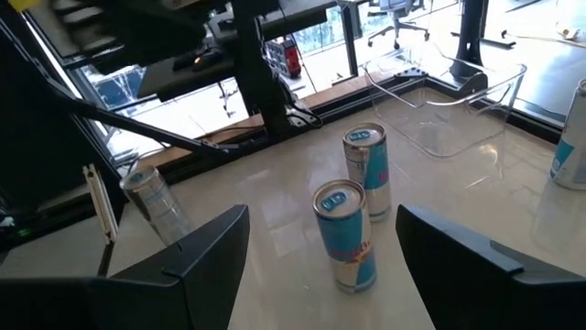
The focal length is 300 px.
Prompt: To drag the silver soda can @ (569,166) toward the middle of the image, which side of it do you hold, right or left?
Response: left

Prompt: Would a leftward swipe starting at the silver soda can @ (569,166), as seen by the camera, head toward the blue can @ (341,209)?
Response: yes

